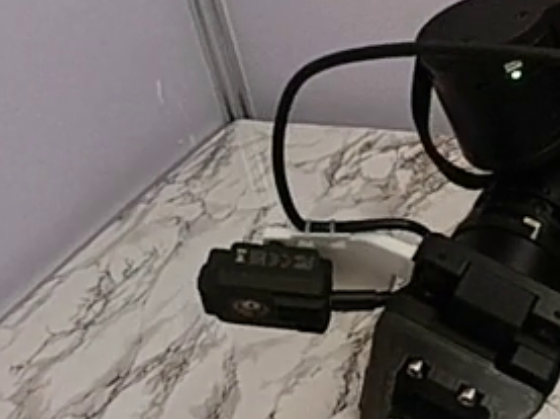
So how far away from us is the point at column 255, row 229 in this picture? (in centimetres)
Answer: about 68.7 centimetres
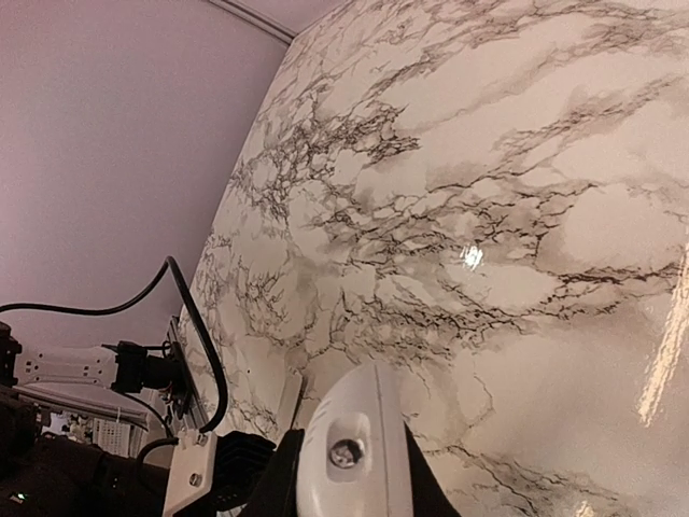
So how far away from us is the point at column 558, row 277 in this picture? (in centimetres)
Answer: about 16.4 centimetres
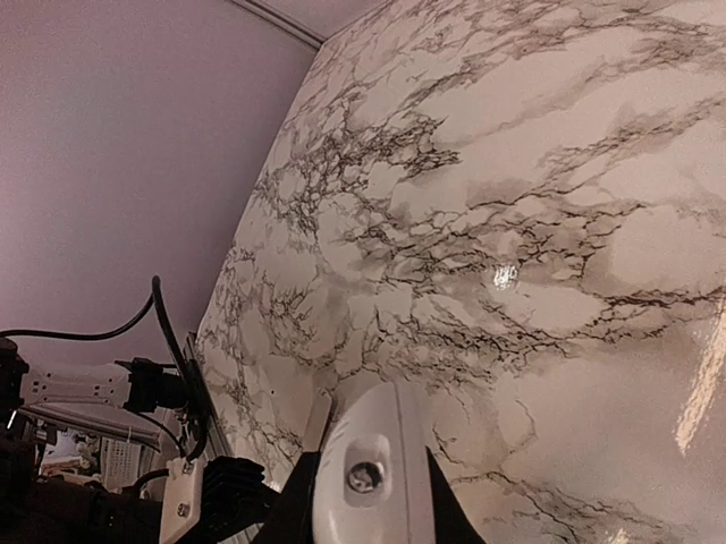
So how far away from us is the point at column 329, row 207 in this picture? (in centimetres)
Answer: about 43.8 centimetres
